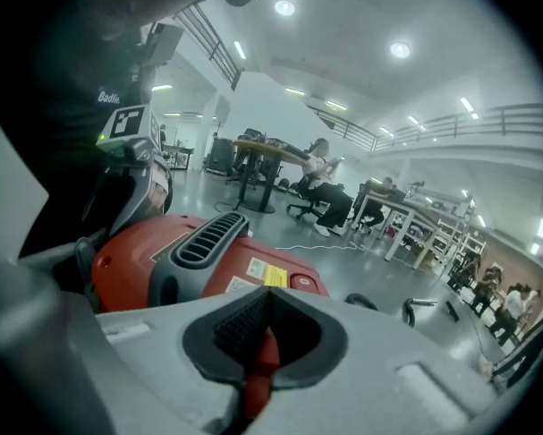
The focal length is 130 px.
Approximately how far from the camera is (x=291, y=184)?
4043mm

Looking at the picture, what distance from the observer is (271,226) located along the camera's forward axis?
4.399 feet

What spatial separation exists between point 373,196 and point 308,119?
2.80m

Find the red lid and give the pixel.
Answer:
[136, 249]

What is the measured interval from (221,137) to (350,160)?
518.5 cm

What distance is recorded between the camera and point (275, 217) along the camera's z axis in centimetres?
159.9

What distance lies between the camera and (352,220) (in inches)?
114.97

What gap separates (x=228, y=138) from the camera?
326.0 cm

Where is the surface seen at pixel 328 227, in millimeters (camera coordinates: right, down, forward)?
(726, 130, 1637)

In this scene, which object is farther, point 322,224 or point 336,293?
point 322,224

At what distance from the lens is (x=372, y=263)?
45.95 inches

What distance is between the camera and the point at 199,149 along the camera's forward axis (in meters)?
3.22

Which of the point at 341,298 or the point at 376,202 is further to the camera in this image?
the point at 376,202

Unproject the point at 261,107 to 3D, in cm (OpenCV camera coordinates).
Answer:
(-26.2, -298.2, 308.5)

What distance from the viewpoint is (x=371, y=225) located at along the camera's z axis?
2.31 meters

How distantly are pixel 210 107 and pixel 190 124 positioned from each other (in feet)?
6.46

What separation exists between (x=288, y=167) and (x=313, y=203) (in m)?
2.32

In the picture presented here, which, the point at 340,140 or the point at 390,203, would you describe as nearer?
the point at 390,203
